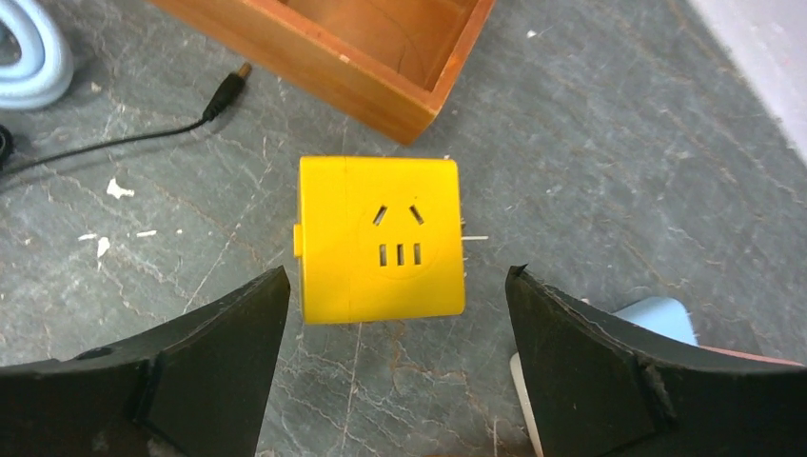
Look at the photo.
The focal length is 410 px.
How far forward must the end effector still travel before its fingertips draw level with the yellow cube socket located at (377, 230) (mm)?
about 10 mm
